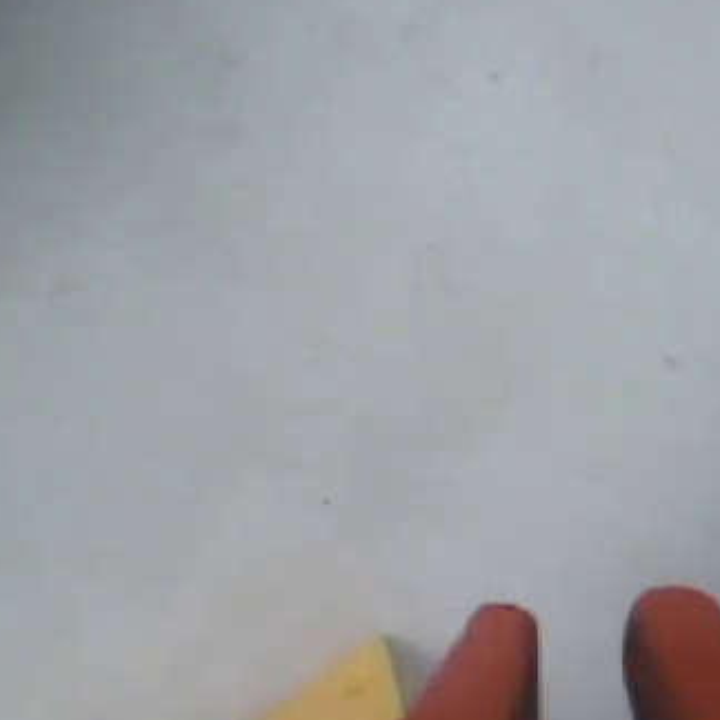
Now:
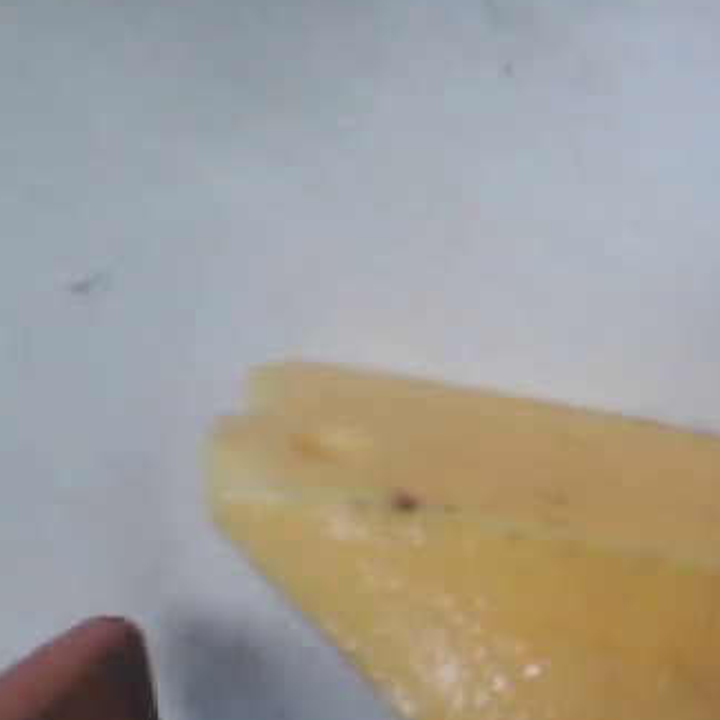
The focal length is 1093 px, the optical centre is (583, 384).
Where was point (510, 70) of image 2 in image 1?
out of view
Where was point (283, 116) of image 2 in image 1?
out of view
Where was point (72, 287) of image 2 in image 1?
out of view
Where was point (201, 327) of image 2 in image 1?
out of view
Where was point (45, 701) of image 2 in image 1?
on the gripper
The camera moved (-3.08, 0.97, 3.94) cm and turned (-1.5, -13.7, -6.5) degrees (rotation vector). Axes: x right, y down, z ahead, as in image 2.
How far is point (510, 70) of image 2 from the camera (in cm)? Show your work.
Same point in image 1: out of view, so can't triangulate
Depth ≈ 11.6 cm
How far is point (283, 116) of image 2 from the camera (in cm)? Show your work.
Same point in image 1: out of view, so can't triangulate
Depth ≈ 11.5 cm
